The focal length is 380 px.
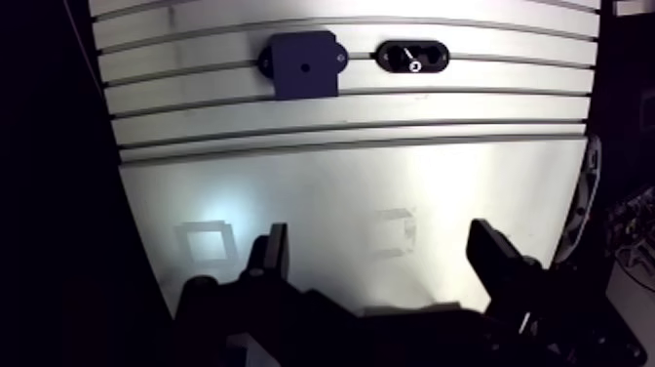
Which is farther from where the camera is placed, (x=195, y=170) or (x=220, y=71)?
(x=195, y=170)

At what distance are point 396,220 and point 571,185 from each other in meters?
0.355

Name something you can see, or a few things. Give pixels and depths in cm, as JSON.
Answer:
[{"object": "dark blue block", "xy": [305, 65], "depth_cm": 41.5}, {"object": "black oval holder", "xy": [413, 56], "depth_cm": 45.5}]

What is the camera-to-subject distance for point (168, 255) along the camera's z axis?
0.600m

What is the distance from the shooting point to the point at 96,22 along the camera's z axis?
1.393ft

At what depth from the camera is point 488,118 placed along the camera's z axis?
529 mm

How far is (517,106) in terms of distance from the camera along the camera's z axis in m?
0.521

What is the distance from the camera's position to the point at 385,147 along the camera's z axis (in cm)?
53.3

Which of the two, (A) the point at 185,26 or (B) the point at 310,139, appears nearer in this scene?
(A) the point at 185,26

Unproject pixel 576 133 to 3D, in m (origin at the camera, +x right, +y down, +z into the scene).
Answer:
(0.473, -0.097, 0.546)

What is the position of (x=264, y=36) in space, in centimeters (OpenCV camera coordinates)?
(-6.4, -19.7, 45.9)

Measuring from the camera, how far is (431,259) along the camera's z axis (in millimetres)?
637

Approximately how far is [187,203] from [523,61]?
22.39 inches

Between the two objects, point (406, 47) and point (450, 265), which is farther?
point (450, 265)

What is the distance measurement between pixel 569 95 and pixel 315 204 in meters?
0.476

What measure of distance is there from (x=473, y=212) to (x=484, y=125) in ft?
0.494

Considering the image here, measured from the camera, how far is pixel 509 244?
140 mm

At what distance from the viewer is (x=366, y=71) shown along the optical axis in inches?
19.26
